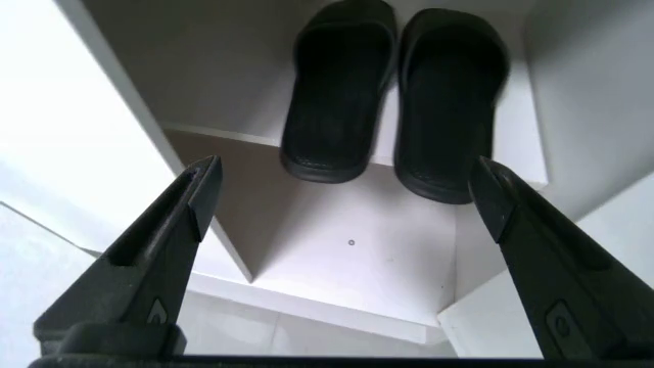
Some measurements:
farther of the spot at <355, 70> and the spot at <543, 231> = spot at <355, 70>
depth separation the spot at <550, 309> to the spot at <456, 145> (centimeters) = 15.8
the slippers located at <437, 112> camera depth (centimeters) = 25.3
lens-to-spot at <567, 233> distance (centimeters) = 8.4
the spot at <415, 90> depth (centimeters) = 26.2
